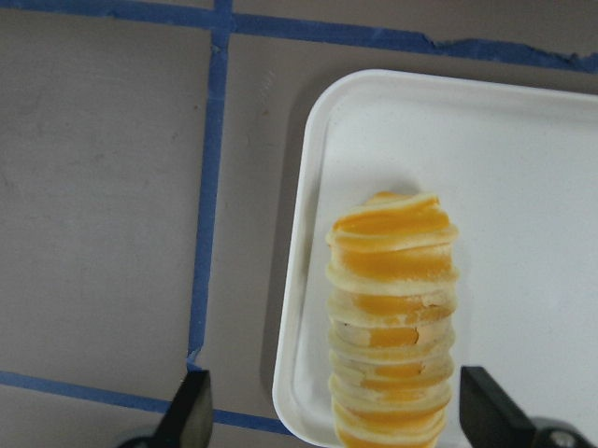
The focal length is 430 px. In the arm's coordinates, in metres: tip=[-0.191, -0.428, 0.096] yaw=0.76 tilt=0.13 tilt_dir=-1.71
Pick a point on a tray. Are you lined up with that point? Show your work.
Tray: at (505, 153)
Spot straight below the gripper: (337, 318)
Error right in the picture: about 0.087 m
Error up in the picture: about 0.081 m
Picture right, in the arm's axes = (cos(yaw), sin(yaw)) = (cos(0.76), sin(0.76)) = (0.725, 0.689)
Picture up, in the arm's axes = (-sin(yaw), cos(yaw)) = (-0.689, 0.725)
Move = error right * picture right + error up * picture up = 0.087 * (0.725, 0.689) + 0.081 * (-0.689, 0.725) = (0.007, 0.119) m
New position = tip + move = (-0.191, -0.428) + (0.007, 0.119) = (-0.184, -0.309) m
Distance to move = sqrt(0.007^2 + 0.119^2) = 0.119 m
Lined up (within 0.02 m)? 0.119 >= 0.02, so no
